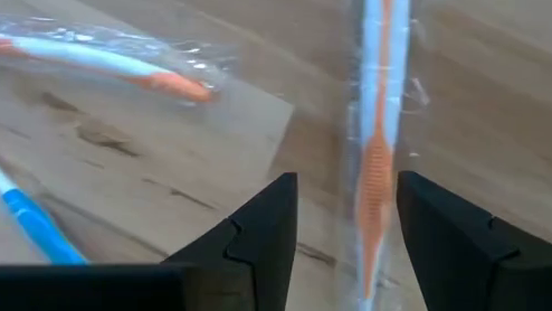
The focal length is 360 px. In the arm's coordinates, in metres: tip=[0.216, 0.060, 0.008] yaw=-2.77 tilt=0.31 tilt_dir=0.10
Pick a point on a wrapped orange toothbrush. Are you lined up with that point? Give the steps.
Wrapped orange toothbrush: at (377, 133)
Going straight down, the gripper lands at: (364, 162)
Offset right in the picture ≈ 0.004 m
Offset up in the picture ≈ 0.010 m
Picture right, in the arm's axes = (cos(yaw), sin(yaw)) = (cos(-2.77), sin(-2.77)) = (-0.932, -0.363)
Picture up, in the arm's axes = (-sin(yaw), cos(yaw)) = (0.363, -0.932)
Move = offset right × picture right + offset up × picture up = 0.004 × (-0.932, -0.363) + 0.010 × (0.363, -0.932) = (0.000, -0.011) m
New position = tip + move = (0.216, 0.060) + (0.000, -0.011) = (0.216, 0.049) m
Distance to move = √(0.000² + (-0.011)²) = 0.011 m
Lined up (within 0.02 m)? 0.011 < 0.02, so yes
